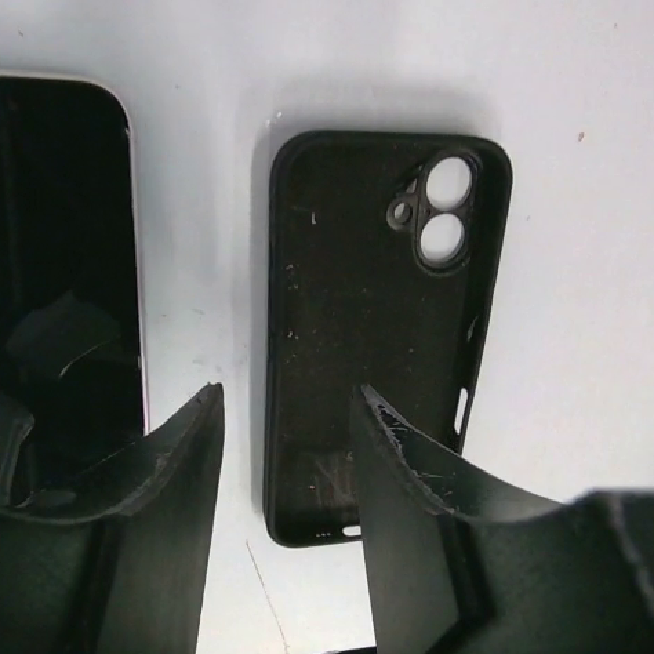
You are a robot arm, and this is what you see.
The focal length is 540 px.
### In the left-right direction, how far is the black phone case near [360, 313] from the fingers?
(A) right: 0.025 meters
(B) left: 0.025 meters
A

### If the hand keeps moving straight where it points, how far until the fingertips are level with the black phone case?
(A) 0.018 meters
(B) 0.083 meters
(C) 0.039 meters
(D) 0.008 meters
C

